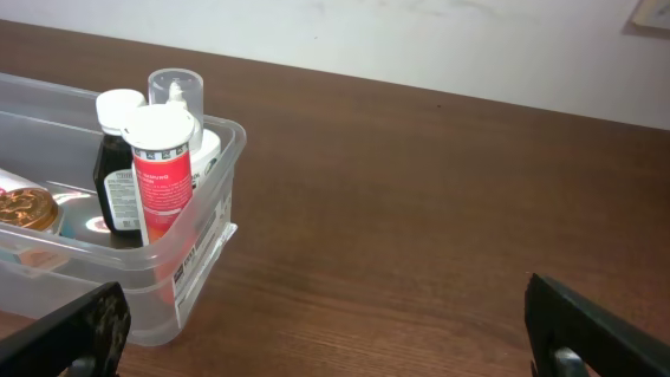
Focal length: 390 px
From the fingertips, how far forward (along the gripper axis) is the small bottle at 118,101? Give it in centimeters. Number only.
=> 16.9
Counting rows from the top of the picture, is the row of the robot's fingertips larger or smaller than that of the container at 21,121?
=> Larger
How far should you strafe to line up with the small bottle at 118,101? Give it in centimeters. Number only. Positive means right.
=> -12.6
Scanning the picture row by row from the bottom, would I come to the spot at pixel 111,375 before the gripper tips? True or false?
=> True
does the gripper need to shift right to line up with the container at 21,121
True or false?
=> False
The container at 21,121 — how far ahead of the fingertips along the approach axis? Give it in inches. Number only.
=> 8.7
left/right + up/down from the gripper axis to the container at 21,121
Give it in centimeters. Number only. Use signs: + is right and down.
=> -23.5, 2.6
